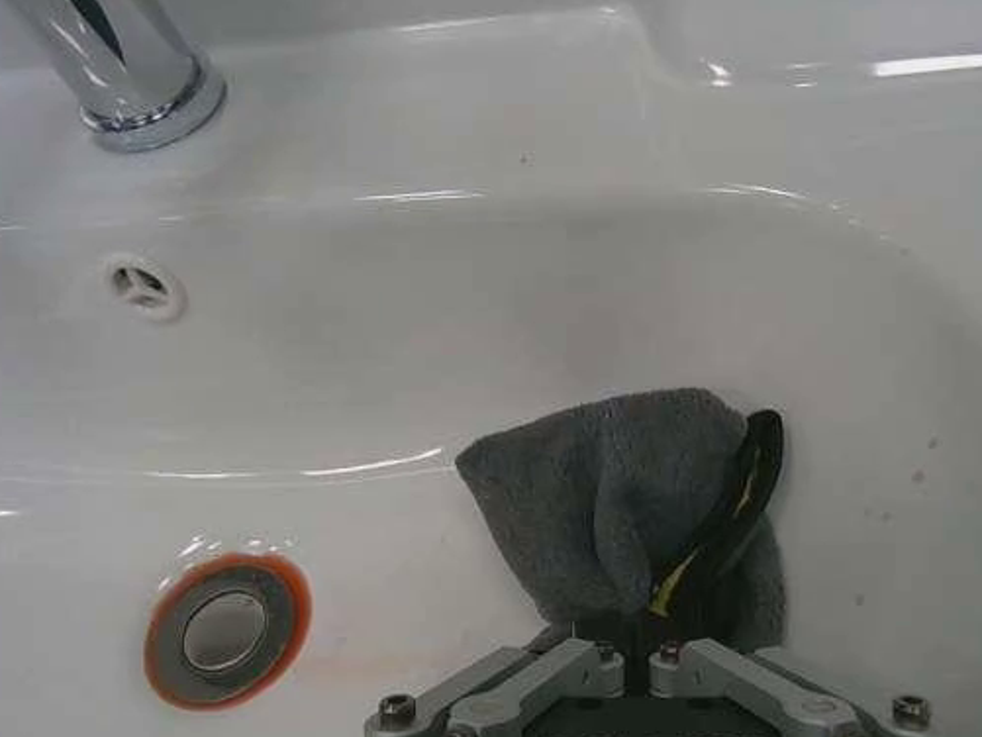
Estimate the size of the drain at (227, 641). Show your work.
Real size ≈ 6.2 cm
Opposite edges: (227, 557), (227, 704)
Size in the image = 704 − 557 = 147 px
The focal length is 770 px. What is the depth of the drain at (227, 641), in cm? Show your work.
Depth = focal length × real size / size in the image = 770 × 6.2 / 147 = 32.5 cm
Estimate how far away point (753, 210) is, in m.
0.229
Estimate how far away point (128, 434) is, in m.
0.322
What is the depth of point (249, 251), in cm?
26.3
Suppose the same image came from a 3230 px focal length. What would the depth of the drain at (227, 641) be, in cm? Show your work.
Depth = focal length × real size / size in the image = 3230 × 6.2 / 147 = 136.2 cm
